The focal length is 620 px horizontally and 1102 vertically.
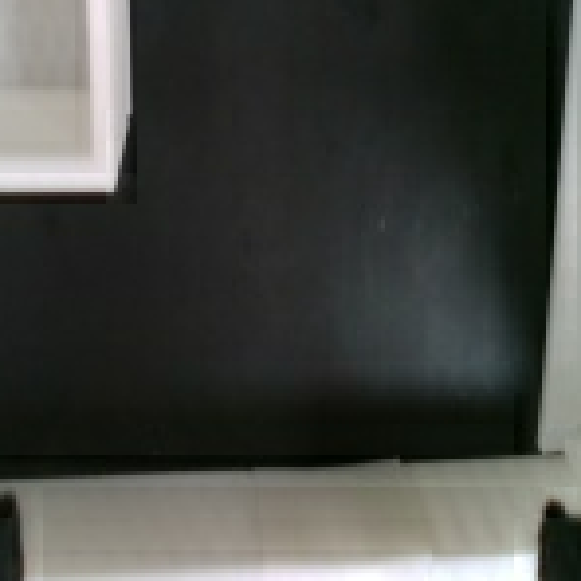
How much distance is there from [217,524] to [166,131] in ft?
0.232

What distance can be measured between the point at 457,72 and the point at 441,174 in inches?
0.73

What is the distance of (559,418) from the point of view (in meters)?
0.227

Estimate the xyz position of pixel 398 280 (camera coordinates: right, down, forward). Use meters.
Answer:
(0.035, -0.002, 0.207)

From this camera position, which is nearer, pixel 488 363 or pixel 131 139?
pixel 131 139

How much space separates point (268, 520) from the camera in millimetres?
200

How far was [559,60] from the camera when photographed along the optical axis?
198 mm

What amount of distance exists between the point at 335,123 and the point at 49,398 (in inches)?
4.14

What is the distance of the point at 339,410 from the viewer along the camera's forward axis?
0.704 feet

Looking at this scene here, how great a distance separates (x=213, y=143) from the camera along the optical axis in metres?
0.188

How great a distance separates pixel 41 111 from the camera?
0.163 m

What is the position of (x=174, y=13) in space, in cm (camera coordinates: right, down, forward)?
(-3.4, -4.6, 17.8)

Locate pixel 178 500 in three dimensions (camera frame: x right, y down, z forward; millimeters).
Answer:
(-36, 38, 199)

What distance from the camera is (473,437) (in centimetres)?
22.4

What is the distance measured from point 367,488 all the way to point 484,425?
4.4cm

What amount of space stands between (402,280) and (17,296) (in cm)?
12.3

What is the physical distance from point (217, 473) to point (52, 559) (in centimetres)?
5.5

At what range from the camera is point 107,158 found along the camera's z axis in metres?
0.141

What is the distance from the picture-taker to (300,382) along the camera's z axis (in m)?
0.210

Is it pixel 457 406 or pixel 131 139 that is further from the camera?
pixel 457 406

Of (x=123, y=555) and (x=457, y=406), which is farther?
(x=457, y=406)
